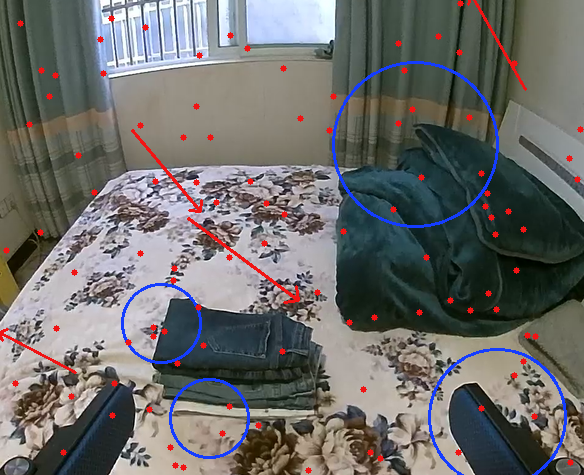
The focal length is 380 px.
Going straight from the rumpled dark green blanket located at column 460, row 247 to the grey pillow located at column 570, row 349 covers 413mm.
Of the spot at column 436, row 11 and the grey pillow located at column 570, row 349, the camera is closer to the grey pillow located at column 570, row 349.
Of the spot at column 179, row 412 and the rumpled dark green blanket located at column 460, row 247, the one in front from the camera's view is the spot at column 179, row 412.
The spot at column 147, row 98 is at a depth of 1721mm.
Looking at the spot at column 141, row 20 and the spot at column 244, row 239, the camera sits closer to the spot at column 244, row 239.
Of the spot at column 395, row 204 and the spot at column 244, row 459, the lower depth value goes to the spot at column 244, row 459.
